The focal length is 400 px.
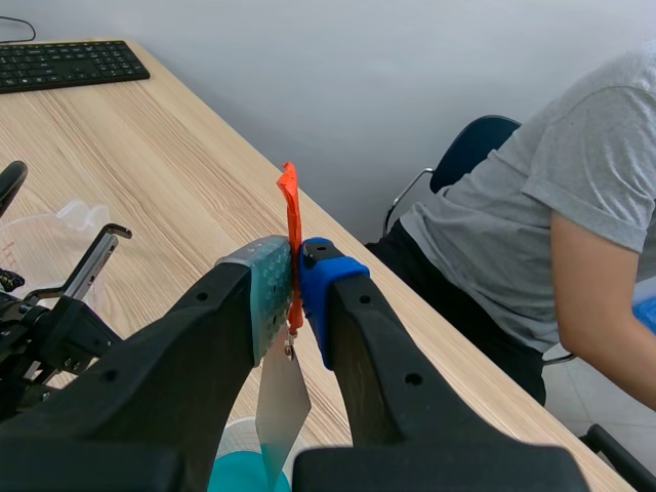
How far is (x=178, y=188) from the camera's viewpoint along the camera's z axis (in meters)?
0.560

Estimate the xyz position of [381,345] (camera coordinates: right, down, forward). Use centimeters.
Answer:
(0.9, 1.9, 7.5)

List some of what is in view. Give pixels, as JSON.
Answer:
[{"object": "blue liquid", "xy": [242, 478]}, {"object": "orange-red tag", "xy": [292, 205]}, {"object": "sheet", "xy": [282, 405]}]

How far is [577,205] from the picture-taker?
53.1 centimetres

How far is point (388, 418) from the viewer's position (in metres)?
0.061

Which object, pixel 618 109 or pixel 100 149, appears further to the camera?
pixel 100 149

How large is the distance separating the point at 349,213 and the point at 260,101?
39.9cm

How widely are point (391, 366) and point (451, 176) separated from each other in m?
0.886

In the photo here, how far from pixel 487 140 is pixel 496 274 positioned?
1.006ft

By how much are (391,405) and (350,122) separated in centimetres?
93.8

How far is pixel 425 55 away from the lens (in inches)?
33.05

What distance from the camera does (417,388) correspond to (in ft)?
0.212

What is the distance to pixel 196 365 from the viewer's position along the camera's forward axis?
7.9 cm

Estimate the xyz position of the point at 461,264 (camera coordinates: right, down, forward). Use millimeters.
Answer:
(239, 40, 752)

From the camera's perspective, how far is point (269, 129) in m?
0.952

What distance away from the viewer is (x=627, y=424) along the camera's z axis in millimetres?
1408

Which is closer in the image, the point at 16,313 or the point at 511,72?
the point at 16,313

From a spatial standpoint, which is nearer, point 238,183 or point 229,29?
point 238,183
